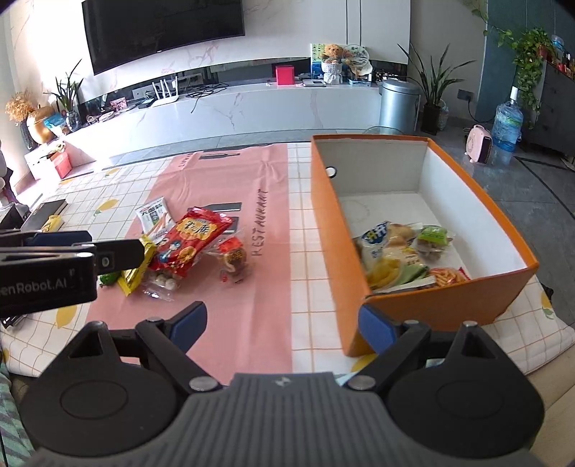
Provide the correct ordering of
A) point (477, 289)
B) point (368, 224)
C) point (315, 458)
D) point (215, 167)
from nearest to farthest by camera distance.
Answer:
point (315, 458)
point (477, 289)
point (368, 224)
point (215, 167)

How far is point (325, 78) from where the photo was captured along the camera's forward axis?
5.215 ft

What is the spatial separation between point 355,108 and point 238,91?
2.572 feet

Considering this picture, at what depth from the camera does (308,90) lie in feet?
5.034

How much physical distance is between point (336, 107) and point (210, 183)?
56.22 inches

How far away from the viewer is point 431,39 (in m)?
1.371

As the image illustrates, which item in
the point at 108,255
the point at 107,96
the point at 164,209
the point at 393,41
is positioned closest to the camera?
the point at 108,255

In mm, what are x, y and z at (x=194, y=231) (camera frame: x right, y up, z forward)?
(-121, 14, 351)

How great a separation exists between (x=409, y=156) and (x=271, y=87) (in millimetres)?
1480

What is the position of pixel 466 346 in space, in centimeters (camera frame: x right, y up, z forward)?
(5.8, -3.3, 6.7)

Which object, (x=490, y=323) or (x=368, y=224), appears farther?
(x=368, y=224)

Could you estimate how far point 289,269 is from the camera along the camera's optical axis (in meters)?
0.356

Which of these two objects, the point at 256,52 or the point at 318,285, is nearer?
the point at 318,285

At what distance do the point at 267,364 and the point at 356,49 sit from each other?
6.479 ft

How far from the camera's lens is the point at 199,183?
0.523 m

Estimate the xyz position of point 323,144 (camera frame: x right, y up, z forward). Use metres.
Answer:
(0.061, 0.151, 0.395)

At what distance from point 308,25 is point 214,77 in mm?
774

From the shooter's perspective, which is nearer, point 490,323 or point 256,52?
point 490,323

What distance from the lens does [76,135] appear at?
5.103 feet

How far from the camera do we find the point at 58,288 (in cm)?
8.0

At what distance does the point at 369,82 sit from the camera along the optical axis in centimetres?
157.0

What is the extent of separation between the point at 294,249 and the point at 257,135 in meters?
1.501

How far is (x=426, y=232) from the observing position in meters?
0.322
